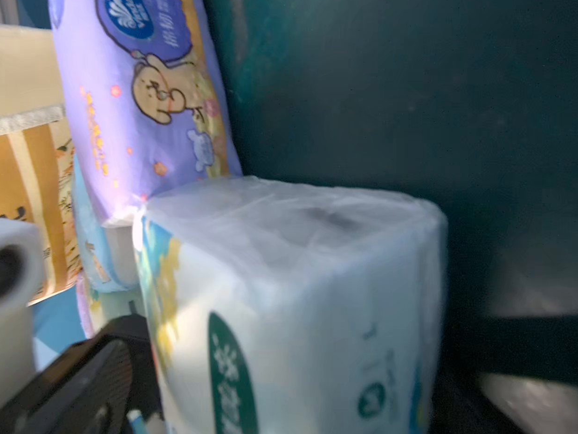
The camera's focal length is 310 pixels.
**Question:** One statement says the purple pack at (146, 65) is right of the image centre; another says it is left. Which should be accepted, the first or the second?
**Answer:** the second

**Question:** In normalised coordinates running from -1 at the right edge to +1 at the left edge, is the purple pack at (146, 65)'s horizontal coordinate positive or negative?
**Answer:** positive

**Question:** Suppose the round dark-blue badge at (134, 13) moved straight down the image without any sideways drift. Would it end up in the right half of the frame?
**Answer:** no

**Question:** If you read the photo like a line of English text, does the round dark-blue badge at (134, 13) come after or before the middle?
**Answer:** before

